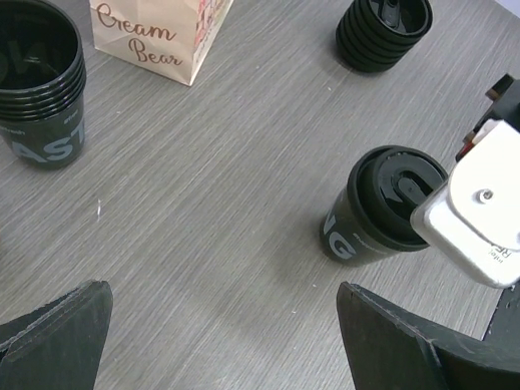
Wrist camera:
Operator: If the black round lid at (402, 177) is going to bump into the cup by moving sideways, it has to move which way in the picture, right or left?
Robot: left
Operator: Seen from the wrist camera, if a straight sideways move brings the gripper against the cup, which side of the cup, right or left, gets touched?
Robot: right
Operator: If the black round lid is the target, which direction of camera turn would correct the aim, left or right?
Robot: right
